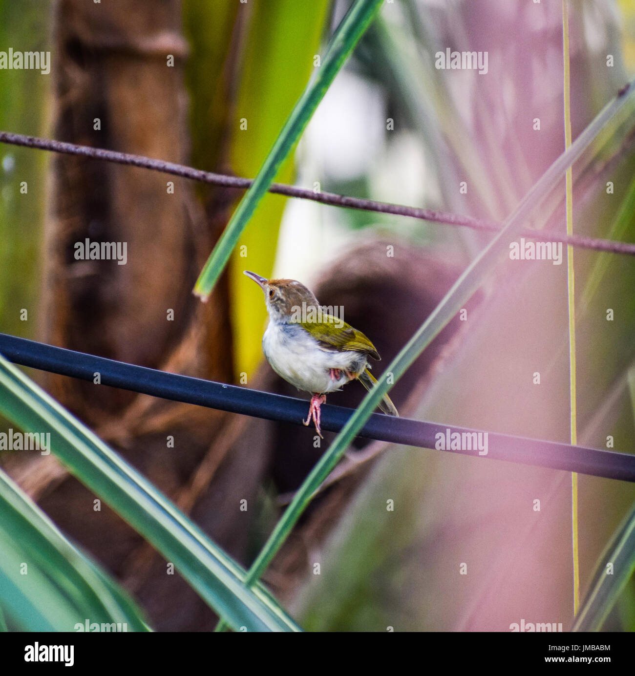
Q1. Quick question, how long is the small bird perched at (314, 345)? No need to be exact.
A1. About 10 centimeters

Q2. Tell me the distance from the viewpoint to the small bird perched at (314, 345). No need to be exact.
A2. About 44 centimeters

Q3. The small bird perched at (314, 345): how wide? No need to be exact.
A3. About 4 centimeters

